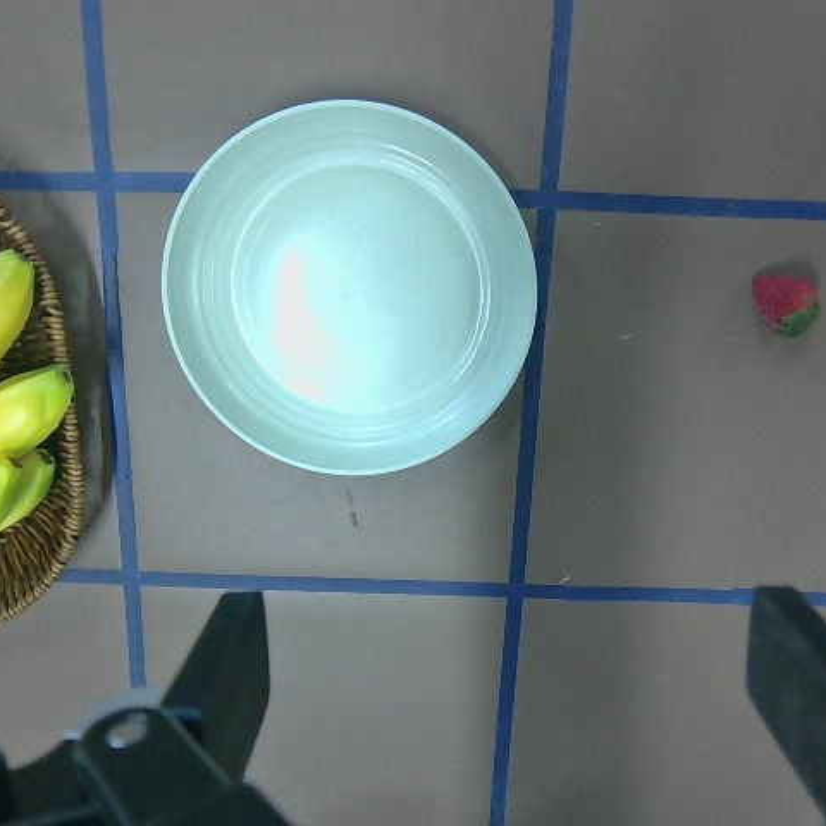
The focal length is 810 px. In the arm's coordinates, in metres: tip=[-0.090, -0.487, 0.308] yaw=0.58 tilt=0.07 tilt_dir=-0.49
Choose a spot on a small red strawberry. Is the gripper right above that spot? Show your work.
Small red strawberry: pixel (789, 305)
Spot straight below the gripper: (464, 340)
Error right in the image ≈ 0.172 m
Error up in the image ≈ 0.019 m
Image right, in the arm's axes = (cos(yaw), sin(yaw)) = (cos(0.58), sin(0.58)) = (0.836, 0.548)
Image up, in the arm's axes = (-sin(yaw), cos(yaw)) = (-0.548, 0.836)
Move = error right × image right + error up × image up = 0.172 × (0.836, 0.548) + 0.019 × (-0.548, 0.836) = (0.133, 0.110) m
New position = tip + move = (-0.090, -0.487) + (0.133, 0.110) = (0.043, -0.377) m
Length of the move = √(0.133² + 0.110²) = 0.173 m
Lined up (within 0.02 m)? 0.173 ≥ 0.02, so no
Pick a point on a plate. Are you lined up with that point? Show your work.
Plate: pixel (350, 288)
Spot straight below the gripper: (464, 340)
Error right in the image ≈ -0.062 m
Error up in the image ≈ 0.029 m
Image right, in the arm's axes = (cos(yaw), sin(yaw)) = (cos(0.58), sin(0.58)) = (0.836, 0.548)
Image up, in the arm's axes = (-sin(yaw), cos(yaw)) = (-0.548, 0.836)
Move = error right × image right + error up × image up = -0.062 × (0.836, 0.548) + 0.029 × (-0.548, 0.836) = (-0.068, -0.010) m
New position = tip + move = (-0.090, -0.487) + (-0.068, -0.010) = (-0.158, -0.497) m
Length of the move = √((-0.068)² + (-0.010)²) = 0.069 m
Lined up (within 0.02 m)? 0.069 ≥ 0.02, so no
